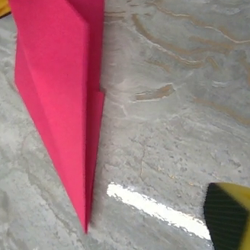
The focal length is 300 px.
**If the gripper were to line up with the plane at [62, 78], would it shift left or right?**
Looks like left.

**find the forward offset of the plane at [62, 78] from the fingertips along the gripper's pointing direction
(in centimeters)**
Something like 10 cm.

